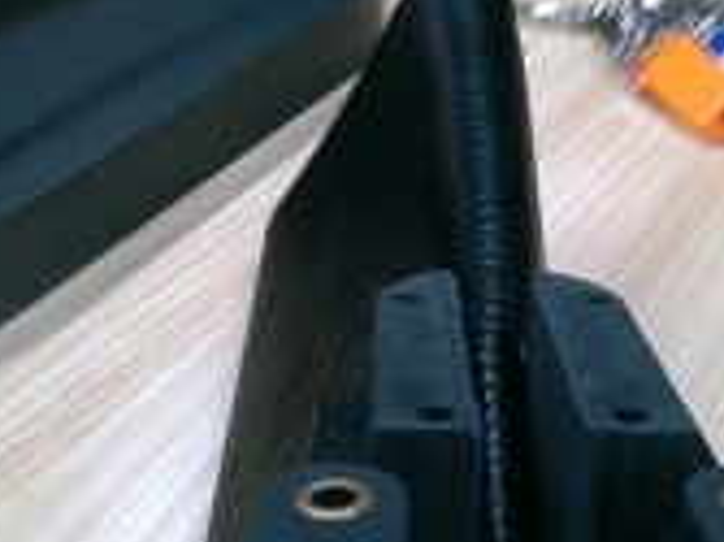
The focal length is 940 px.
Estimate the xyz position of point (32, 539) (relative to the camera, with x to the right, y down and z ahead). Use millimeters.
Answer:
(-71, 58, 203)

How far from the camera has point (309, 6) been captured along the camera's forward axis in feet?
1.276

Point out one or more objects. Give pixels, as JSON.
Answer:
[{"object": "flat black case", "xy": [392, 244]}]

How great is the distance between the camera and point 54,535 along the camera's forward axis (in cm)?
20.3

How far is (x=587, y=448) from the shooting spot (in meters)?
0.076

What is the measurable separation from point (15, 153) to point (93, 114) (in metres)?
0.031

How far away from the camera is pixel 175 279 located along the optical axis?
26.6 centimetres

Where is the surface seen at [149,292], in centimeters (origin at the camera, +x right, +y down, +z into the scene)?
(-5.8, 0.6, 26.2)

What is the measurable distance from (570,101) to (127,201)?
151 mm

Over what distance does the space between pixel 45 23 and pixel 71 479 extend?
240 mm

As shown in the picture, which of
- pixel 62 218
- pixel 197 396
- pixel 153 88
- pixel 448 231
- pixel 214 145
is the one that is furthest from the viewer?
pixel 153 88

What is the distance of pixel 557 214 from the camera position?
275 mm

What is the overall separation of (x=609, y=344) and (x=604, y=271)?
0.557ft

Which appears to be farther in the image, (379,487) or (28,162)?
(28,162)

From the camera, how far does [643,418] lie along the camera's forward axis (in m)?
0.078

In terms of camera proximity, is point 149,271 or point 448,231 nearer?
point 448,231

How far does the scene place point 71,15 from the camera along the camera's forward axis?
39.5 cm

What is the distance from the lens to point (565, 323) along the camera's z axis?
0.095 metres
